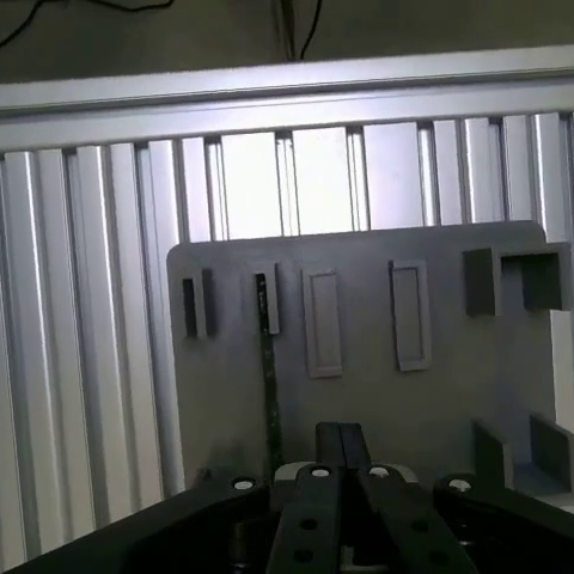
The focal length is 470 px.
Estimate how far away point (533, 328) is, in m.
0.258
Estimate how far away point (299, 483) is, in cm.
10.2
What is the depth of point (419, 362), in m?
0.248
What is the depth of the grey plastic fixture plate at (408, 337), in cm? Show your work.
Physical size ≈ 20.6 cm
Edge pixels: (176, 368), (551, 357)
Size in pixels = sqrt((551 - 176)^2 + (368 - 357)^2) = 375 px
Distance from the camera = focal length * physical size / size in pixels = 470 * 20.6 / 375 = 25.8 cm
